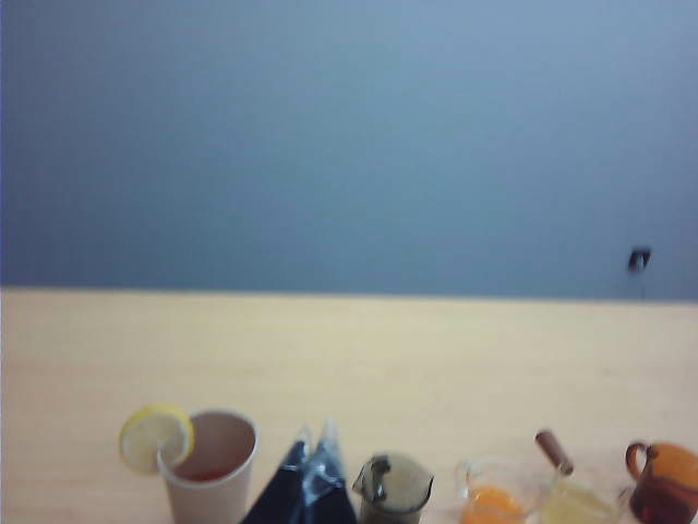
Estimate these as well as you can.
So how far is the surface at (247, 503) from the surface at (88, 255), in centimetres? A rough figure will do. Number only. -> 146
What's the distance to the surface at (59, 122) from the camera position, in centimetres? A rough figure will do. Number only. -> 145
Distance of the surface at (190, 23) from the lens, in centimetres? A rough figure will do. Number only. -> 138
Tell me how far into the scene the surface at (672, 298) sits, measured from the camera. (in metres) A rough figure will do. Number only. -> 2.23
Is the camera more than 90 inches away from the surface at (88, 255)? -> No
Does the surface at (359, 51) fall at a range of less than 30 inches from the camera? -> No
